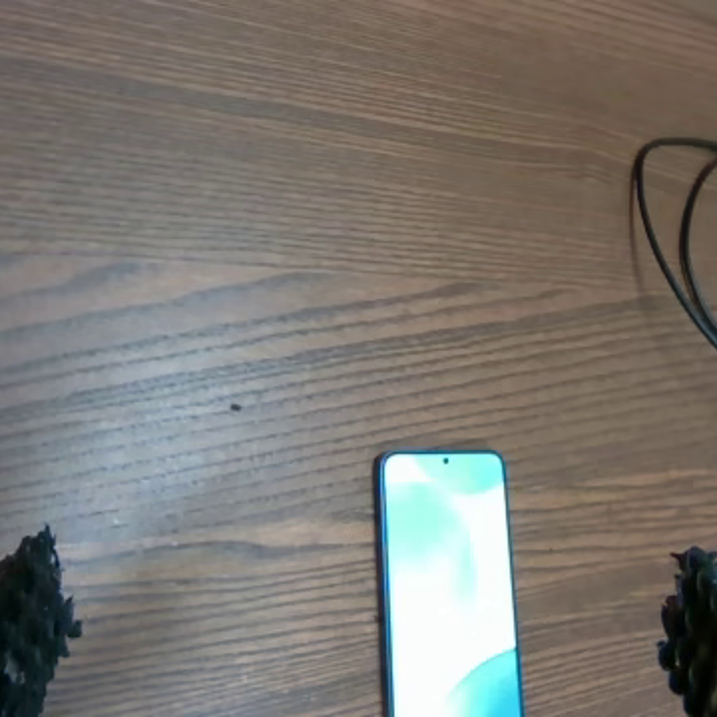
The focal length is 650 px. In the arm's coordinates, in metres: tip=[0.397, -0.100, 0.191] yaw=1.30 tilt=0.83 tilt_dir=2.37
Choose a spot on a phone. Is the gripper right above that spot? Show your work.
Phone: at (451, 656)
Going straight down, the gripper lands at: (147, 547)
Gap right in the picture ~ 0.143 m
Gap up in the picture ~ -0.052 m
Picture right, in the arm's axes = (cos(yaw), sin(yaw)) = (cos(1.30), sin(1.30)) = (0.267, 0.964)
Picture up, in the arm's axes = (-sin(yaw), cos(yaw)) = (-0.964, 0.267)
Move = gap right * picture right + gap up * picture up = 0.143 * (0.267, 0.964) + (-0.052) * (-0.964, 0.267) = (0.088, 0.124) m
Target = tip + move = (0.397, -0.100) + (0.088, 0.124) = (0.485, 0.024) m
Distance to move = sqrt(0.088**2 + 0.124**2) = 0.152 m
Lined up (within 0.02 m)? 0.152 >= 0.02, so no
